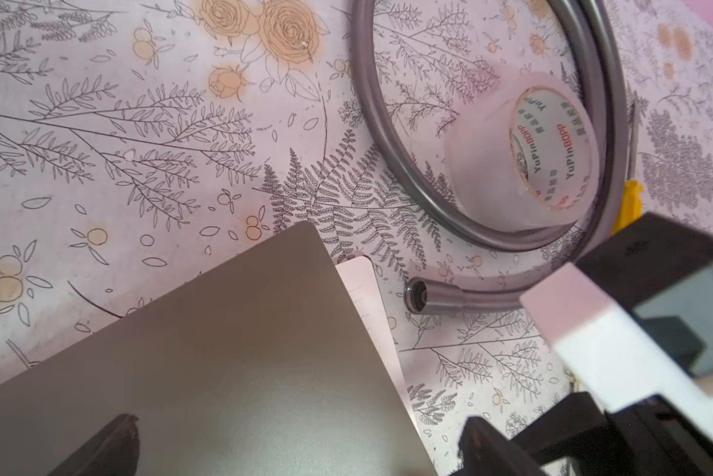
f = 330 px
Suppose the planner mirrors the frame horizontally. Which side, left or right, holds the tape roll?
left

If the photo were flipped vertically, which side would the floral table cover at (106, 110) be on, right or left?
left

